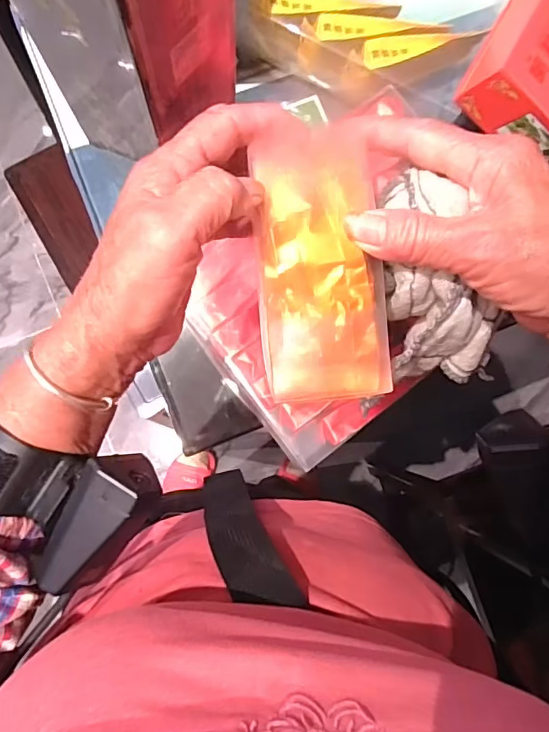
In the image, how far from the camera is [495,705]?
0.19 meters

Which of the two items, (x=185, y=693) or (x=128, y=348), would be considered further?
(x=128, y=348)

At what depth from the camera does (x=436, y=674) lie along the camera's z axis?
0.20 m

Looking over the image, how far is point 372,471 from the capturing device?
1175 mm

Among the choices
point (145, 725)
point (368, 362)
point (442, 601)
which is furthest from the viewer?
point (442, 601)

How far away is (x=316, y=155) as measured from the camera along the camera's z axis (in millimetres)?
243

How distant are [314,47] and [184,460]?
84.2 cm

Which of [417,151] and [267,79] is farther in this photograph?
[267,79]

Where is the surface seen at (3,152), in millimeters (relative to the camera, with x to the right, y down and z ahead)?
(-618, -487, 1190)

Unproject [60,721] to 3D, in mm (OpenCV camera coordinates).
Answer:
(-67, 112, 164)

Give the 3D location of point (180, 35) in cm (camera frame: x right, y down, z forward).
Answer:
(-4.4, -15.5, 24.4)

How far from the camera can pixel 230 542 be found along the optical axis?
290 millimetres

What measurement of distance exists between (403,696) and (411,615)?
0.09 metres

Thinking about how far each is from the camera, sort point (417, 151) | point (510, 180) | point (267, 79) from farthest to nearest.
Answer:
point (267, 79)
point (417, 151)
point (510, 180)

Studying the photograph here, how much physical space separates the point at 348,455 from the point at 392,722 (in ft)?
3.38

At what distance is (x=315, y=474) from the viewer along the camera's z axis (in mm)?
1189

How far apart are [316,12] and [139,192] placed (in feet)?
1.16

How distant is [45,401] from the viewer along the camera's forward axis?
226 mm

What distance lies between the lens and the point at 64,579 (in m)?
0.24

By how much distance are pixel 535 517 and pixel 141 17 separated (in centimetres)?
29.2

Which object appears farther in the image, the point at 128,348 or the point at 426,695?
the point at 128,348

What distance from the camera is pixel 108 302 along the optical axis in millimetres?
210

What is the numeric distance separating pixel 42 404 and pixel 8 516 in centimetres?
5.7
